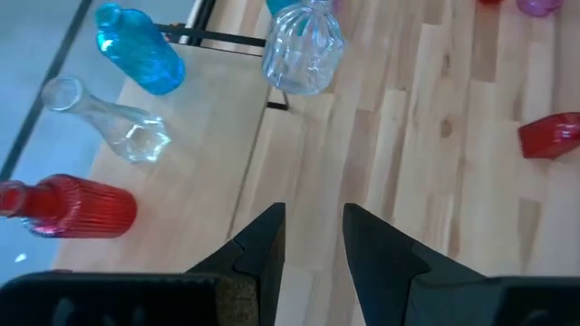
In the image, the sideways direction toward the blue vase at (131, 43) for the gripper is left.
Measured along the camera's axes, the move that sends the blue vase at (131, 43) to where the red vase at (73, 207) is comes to 2.9 cm to the left, 16.4 cm down and 4.2 cm back.
